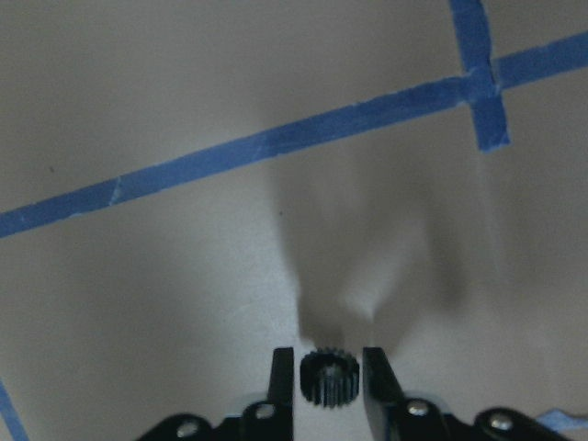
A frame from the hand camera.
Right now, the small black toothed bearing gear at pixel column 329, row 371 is 1.3 cm from the gripper tips.
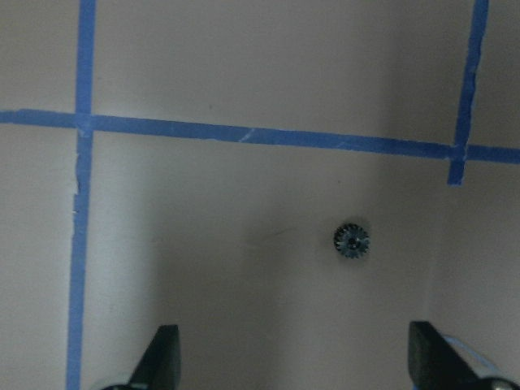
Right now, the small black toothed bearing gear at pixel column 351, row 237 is 10.2 cm from the gripper tips.
